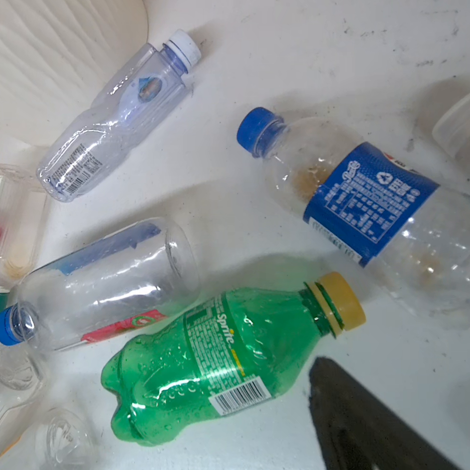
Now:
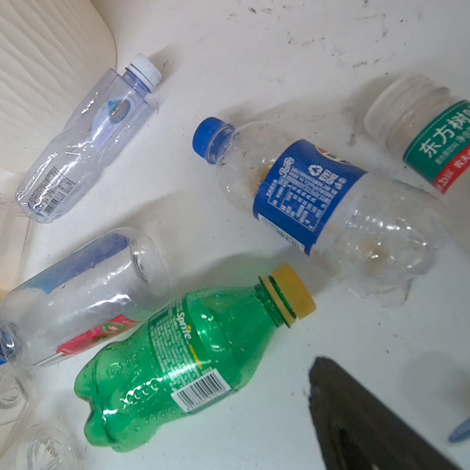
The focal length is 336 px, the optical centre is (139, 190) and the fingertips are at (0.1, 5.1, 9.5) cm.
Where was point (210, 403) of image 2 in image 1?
[247, 408]
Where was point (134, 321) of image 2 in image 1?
[166, 315]
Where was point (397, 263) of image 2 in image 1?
out of view
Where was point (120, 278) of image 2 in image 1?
[153, 270]
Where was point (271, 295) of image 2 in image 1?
[319, 304]
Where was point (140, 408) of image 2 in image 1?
[172, 406]
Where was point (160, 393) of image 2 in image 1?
[195, 395]
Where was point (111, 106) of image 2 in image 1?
[141, 83]
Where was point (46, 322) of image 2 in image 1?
[68, 307]
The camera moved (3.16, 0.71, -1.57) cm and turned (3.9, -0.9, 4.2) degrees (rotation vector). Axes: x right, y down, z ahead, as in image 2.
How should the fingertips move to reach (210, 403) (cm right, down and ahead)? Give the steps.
Same point in image 1: (247, 408)
Lens distortion: small
Corrected for the turn = (247, 408) rotated by (-3.9, 0.9, -4.2) degrees = (276, 434)
Disparity in x = 276 - 210 = 66 px
Pixels from centre = 276 - 139 = 137 px
Depth = (focal length × move right - pixels from centre × move ahead) / disparity = (336 × 3.16 - 137 × (-1.57)) / 66 = (1061.76 - (-215.09)) / 66 = 1276.85 / 66 = 19.3 cm
Right of the camera ≈ 4.1 cm
Down from the camera ≈ 11.4 cm
Offset = (right, down, depth) - fingertips = (4.1, 11.4, 19.3) - (0.1, 5.1, 9.5) = (4.0, 6.3, 9.8) cm
Between the fingers? no
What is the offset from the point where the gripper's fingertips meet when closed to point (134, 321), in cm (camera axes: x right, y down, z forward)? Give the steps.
Same point in image 1: (166, 315)
Lens distortion: small
Corrected for the turn = (166, 315) rotated by (-3.9, 0.9, -4.2) degrees = (182, 339)
Disparity in x = 182 - 134 = 48 px
Pixels from centre = 182 - 139 = 43 px
Depth = (focal length × move right - pixels from centre × move ahead) / disparity = (336 × 3.16 - 43 × (-1.57)) / 48 = (1061.76 - (-67.51)) / 48 = 1129.27 / 48 = 23.5 cm
Right of the camera ≈ -0.3 cm
Down from the camera ≈ 8.6 cm
Offset = (right, down, depth) - fingertips = (-0.3, 8.6, 23.5) - (0.1, 5.1, 9.5) = (-0.4, 3.5, 14.0) cm
Between the fingers? no
